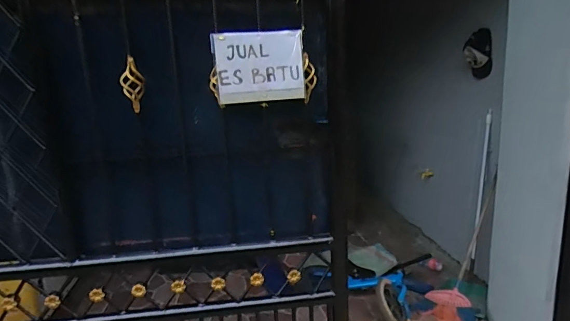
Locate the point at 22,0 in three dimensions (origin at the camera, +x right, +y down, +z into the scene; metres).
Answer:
(-0.647, -0.394, 0.933)

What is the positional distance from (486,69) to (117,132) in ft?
6.664

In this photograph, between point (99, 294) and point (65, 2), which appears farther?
point (99, 294)

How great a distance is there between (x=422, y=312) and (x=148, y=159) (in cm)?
165.5

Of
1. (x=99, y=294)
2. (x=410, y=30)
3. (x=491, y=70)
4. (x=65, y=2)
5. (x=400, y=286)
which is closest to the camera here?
(x=65, y=2)

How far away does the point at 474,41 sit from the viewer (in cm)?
217.5

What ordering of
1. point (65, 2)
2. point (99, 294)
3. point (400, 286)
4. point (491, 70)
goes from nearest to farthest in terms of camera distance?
1. point (65, 2)
2. point (99, 294)
3. point (400, 286)
4. point (491, 70)

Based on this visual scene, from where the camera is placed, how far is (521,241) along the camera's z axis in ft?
5.558

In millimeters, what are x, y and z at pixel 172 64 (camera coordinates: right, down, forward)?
(-314, -268, 1054)

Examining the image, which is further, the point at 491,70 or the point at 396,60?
the point at 396,60

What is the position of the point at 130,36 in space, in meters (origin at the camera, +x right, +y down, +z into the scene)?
(-0.408, -0.326, 0.999)

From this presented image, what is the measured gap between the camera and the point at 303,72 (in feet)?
3.524

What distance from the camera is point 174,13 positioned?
1025mm

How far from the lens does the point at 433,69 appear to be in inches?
96.16

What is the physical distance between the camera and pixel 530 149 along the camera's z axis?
1.645m

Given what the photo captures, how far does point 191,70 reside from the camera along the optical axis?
3.518 feet

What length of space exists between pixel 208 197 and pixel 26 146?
501mm

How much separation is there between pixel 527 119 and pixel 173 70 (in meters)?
1.507

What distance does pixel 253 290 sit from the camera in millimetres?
1189

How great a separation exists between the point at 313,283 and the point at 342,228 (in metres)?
0.204

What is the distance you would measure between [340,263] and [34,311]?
94.9cm

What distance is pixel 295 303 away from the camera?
1.221 meters

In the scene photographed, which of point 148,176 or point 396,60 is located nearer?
point 148,176
